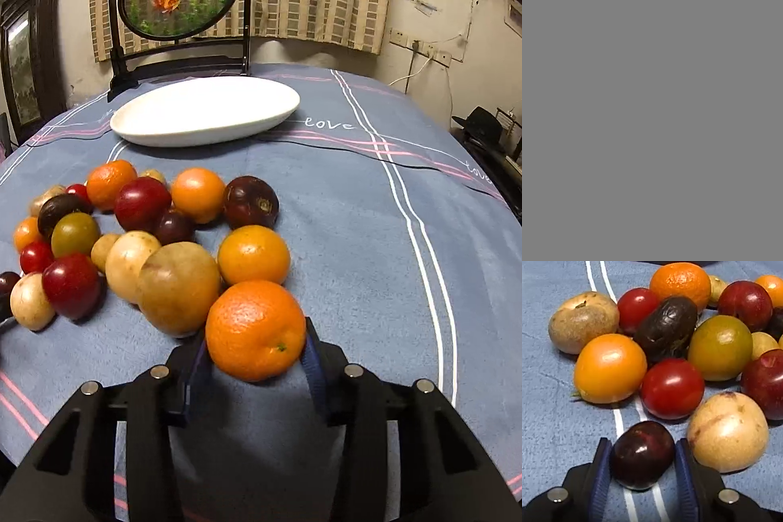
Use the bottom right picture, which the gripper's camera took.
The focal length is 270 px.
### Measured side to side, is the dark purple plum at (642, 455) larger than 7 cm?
No.

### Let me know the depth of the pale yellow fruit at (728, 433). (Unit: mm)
Looks like 110 mm.

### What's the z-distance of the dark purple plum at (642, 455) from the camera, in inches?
That's 4.1 in.

